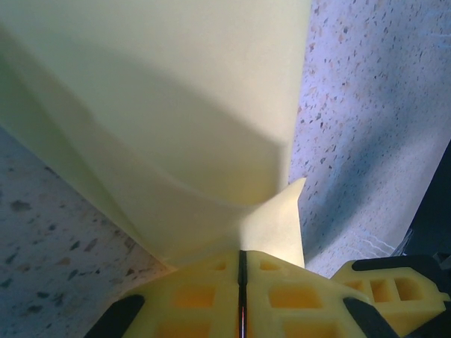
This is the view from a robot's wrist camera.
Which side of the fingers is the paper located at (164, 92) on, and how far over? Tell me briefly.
Probably 1.6 centimeters left.
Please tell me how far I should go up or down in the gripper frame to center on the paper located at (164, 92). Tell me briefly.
Nudge it 5.8 centimeters up.
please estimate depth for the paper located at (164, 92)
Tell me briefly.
Maybe 5.8 centimeters.
